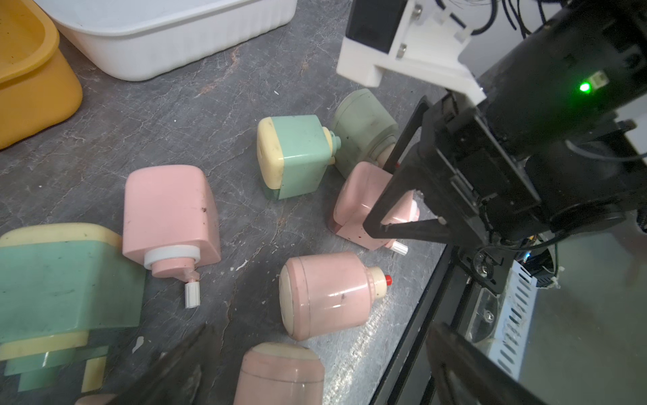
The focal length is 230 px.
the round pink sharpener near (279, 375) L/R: left
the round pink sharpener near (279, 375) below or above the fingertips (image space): below
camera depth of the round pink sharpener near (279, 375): 13 cm
